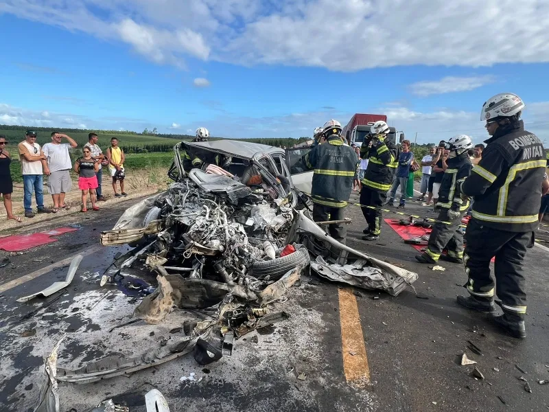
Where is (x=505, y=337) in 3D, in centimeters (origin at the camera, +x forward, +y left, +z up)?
(284, -206, -117)

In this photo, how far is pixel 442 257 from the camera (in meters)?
4.96

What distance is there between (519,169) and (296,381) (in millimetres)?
2690

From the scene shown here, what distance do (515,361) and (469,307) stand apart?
85cm

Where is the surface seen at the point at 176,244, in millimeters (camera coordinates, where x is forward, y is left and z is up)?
(3445, 1056, -419)

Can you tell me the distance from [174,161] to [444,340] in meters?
4.05

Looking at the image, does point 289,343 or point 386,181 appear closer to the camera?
point 289,343

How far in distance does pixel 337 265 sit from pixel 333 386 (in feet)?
6.02

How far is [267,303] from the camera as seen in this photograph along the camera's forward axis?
9.45ft

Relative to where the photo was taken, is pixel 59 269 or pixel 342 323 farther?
pixel 59 269

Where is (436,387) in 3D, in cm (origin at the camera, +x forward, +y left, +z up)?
(216, -109, -123)

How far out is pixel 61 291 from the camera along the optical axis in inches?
129

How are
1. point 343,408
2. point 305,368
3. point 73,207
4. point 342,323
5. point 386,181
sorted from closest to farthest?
point 343,408 < point 305,368 < point 342,323 < point 386,181 < point 73,207

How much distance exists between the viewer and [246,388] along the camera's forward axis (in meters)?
2.07

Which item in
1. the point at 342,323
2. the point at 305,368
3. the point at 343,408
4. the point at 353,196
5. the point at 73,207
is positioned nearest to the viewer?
the point at 343,408

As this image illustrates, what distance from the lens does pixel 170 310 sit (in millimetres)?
2641

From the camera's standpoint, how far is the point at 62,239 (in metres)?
5.05

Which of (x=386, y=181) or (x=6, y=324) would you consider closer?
(x=6, y=324)

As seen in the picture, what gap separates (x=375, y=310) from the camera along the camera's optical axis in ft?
10.3

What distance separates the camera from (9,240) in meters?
4.89

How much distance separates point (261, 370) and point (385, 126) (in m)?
4.85

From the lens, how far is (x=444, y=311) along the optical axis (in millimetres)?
3238

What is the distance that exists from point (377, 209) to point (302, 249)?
2551 mm
